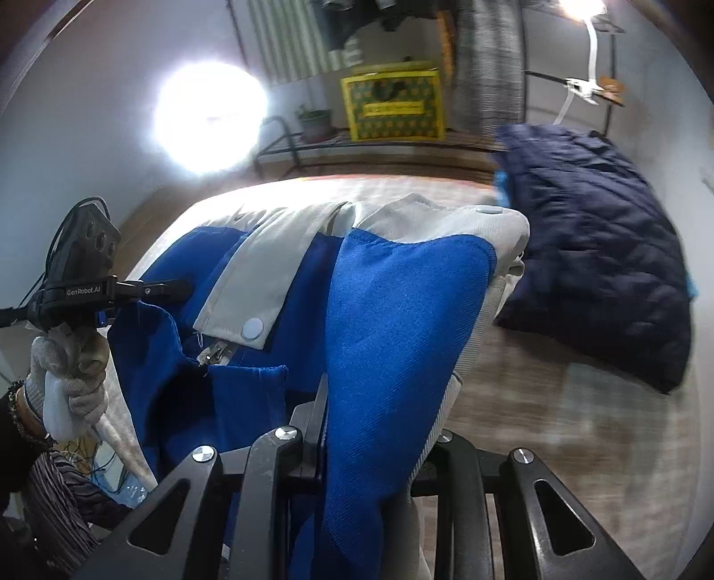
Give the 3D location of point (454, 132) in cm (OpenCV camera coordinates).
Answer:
(36.1, -65.8, 82.8)

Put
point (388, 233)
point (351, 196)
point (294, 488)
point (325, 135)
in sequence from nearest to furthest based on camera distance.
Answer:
point (294, 488), point (388, 233), point (351, 196), point (325, 135)

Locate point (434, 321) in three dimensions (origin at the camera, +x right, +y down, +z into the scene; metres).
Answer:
(0.023, 0.003, 0.080)

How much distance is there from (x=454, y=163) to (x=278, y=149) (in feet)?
2.672

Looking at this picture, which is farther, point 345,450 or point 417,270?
point 417,270

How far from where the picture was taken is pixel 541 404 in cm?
18.4

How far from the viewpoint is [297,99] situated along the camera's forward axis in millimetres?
905

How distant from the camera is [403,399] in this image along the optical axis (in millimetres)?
73

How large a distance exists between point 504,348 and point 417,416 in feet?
0.631

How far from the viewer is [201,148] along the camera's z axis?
580 millimetres

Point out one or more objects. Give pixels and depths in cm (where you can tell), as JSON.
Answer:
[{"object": "yellow box", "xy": [393, 103], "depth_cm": 76.7}, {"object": "plant pot", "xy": [317, 123], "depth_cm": 94.5}, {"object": "beige table", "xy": [536, 424], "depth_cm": 17.5}, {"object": "navy quilted jacket", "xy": [594, 268]}, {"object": "open zipper", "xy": [214, 353]}]

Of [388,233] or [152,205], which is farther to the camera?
[152,205]

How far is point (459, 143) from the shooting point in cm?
82.1

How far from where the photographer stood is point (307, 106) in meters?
0.927

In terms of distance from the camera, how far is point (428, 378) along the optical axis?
76mm

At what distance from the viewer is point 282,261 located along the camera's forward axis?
173mm

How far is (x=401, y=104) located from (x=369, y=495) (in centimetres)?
105.2

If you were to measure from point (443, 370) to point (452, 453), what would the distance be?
0.084ft
